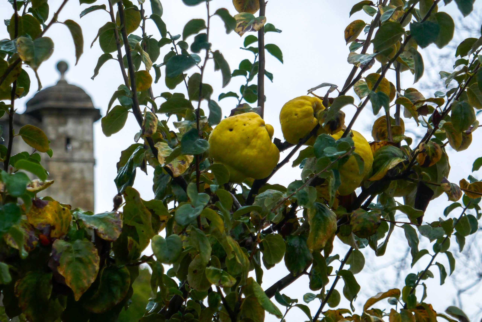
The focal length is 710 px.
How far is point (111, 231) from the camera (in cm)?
83.6
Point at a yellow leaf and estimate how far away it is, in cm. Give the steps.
Position in the image: (49, 217)
Edges: (30, 208), (68, 227)
Apparent span = sqrt((68 - 30)**2 + (227 - 208)**2) = 42 px
Real span ~ 5.1 cm
Distance from the camera = focal length * real span / apparent span = 710 * 5.1 / 42 = 86.2 cm
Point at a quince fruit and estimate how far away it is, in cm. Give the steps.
Position in the image: (244, 147)
Edges: (219, 122), (271, 172)
Apparent span = sqrt((271 - 219)**2 + (172 - 122)**2) = 72 px
Real span ~ 10.4 cm
Distance from the camera = focal length * real span / apparent span = 710 * 10.4 / 72 = 102.6 cm
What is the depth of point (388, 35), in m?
0.953
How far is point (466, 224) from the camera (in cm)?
117.3
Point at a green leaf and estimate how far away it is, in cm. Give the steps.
Position in the image: (76, 264)
Edges: (69, 242), (85, 290)
Apparent span = sqrt((85 - 69)**2 + (290 - 242)**2) = 51 px
Real span ~ 6.0 cm
Distance from the camera = focal length * real span / apparent span = 710 * 6.0 / 51 = 83.5 cm
